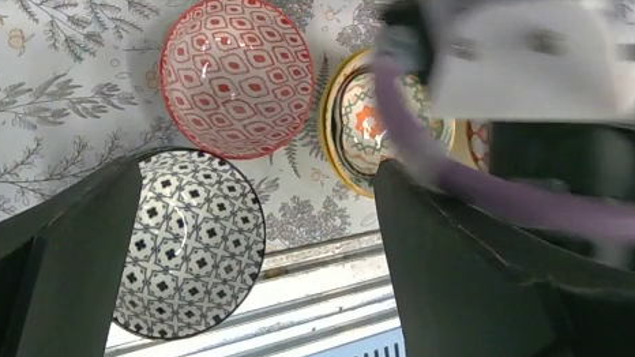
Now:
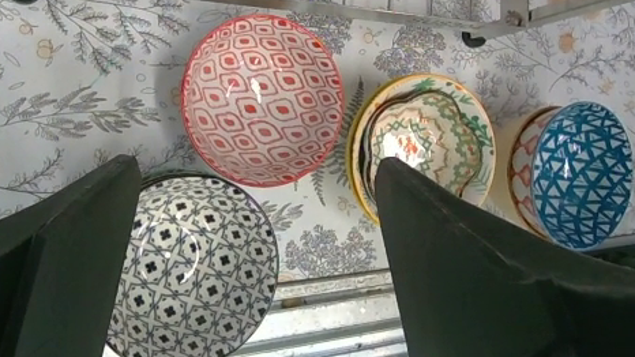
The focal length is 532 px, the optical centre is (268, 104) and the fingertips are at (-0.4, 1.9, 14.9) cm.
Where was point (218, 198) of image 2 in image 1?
[203, 171]
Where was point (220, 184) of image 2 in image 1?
[205, 157]
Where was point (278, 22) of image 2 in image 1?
[248, 1]
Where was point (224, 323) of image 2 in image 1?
[216, 291]
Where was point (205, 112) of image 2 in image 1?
[181, 93]
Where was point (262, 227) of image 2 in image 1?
[247, 196]
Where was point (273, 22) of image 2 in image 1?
[242, 1]
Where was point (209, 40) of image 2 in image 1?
[183, 20]
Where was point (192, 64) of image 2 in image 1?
[168, 45]
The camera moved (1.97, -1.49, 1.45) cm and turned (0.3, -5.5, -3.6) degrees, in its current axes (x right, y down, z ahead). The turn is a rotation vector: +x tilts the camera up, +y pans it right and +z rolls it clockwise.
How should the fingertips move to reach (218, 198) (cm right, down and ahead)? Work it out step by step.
Same point in image 1: (203, 171)
Lens distortion: small
Corrected for the turn = (203, 171) rotated by (-0.3, 5.5, 3.6) degrees = (250, 171)
Shift in x = 250 - 218 = 32 px
Pixels from centre = 250 - 268 = -18 px
Depth = (focal length · move right - pixels from centre · move ahead) / shift = (532 · 1.97 - (-18) · 1.45) / 32 = (1048.04 - (-26.1)) / 32 = 1074.14 / 32 = 33.6 cm
Right of the camera = (x - centre x) · depth / focal length = (218 - 268) · 33.6 / 532 = -3.2 cm
Down from the camera = (y - centre y) · depth / focal length = (198 - 104) · 33.6 / 532 = 5.9 cm
Offset = (right, down, depth) - fingertips = (-3.2, 5.9, 33.6) - (-0.4, 1.9, 14.9) = (-2.8, 4.0, 18.7) cm
Is that point where the fingertips would close? no
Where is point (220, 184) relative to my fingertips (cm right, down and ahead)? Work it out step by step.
Same point in image 1: (205, 157)
Lens distortion: small
Corrected for the turn = (205, 157) rotated by (-0.3, 5.5, 3.6) degrees = (253, 157)
Shift in x = 253 - 220 = 33 px
Pixels from centre = 253 - 268 = -15 px
Depth = (focal length · move right - pixels from centre · move ahead) / shift = (532 · 1.97 - (-15) · 1.45) / 33 = (1048.04 - (-21.75)) / 33 = 1069.79 / 33 = 32.4 cm
Right of the camera = (x - centre x) · depth / focal length = (220 - 268) · 32.4 / 532 = -2.9 cm
Down from the camera = (y - centre y) · depth / focal length = (184 - 104) · 32.4 / 532 = 4.9 cm
Offset = (right, down, depth) - fingertips = (-2.9, 4.9, 32.4) - (-0.4, 1.9, 14.9) = (-2.5, 3.0, 17.5) cm
Is that point where the fingertips would close? no
